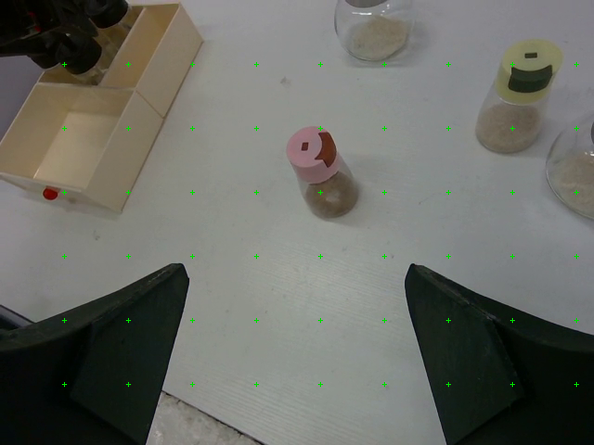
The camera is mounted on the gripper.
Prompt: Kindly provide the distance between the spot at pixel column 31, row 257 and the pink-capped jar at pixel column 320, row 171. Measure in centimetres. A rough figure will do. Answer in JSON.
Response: {"result_cm": 48}

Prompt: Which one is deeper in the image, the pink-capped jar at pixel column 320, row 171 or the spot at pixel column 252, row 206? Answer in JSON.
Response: {"result": "spot at pixel column 252, row 206"}

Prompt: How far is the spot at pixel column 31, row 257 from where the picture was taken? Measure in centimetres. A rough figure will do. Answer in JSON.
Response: {"result_cm": 55}

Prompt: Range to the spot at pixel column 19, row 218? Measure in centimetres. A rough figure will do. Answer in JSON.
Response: {"result_cm": 59}

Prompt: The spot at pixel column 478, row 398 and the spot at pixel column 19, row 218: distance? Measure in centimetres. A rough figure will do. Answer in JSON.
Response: {"result_cm": 71}

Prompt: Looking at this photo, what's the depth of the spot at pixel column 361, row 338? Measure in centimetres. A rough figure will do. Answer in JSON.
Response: {"result_cm": 37}

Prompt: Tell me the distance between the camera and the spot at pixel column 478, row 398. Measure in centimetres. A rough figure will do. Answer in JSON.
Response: {"result_cm": 9}

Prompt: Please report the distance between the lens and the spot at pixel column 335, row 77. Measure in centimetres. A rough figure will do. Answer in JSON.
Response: {"result_cm": 51}

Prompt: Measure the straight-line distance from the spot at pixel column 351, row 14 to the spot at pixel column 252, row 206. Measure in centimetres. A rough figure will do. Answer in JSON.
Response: {"result_cm": 26}

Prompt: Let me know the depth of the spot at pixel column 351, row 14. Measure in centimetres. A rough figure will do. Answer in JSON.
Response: {"result_cm": 44}

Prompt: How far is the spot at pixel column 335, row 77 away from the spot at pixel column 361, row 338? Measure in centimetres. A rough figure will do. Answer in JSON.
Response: {"result_cm": 35}

